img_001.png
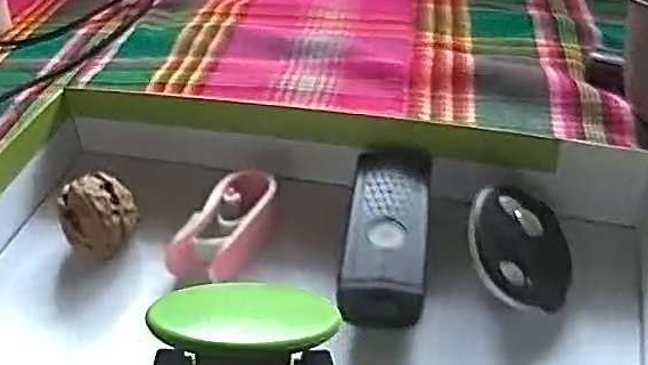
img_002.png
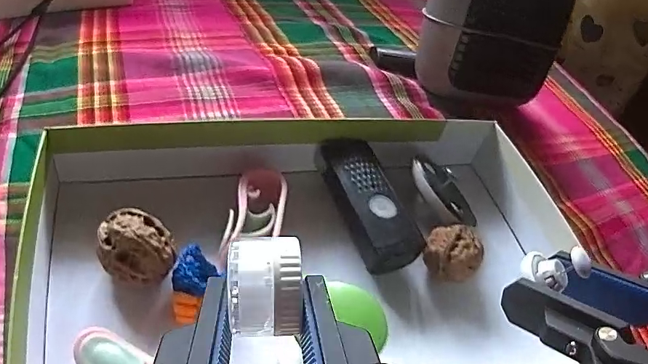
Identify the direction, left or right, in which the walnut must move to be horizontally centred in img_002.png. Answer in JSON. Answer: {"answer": "right"}
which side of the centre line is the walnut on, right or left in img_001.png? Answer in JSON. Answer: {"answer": "left"}
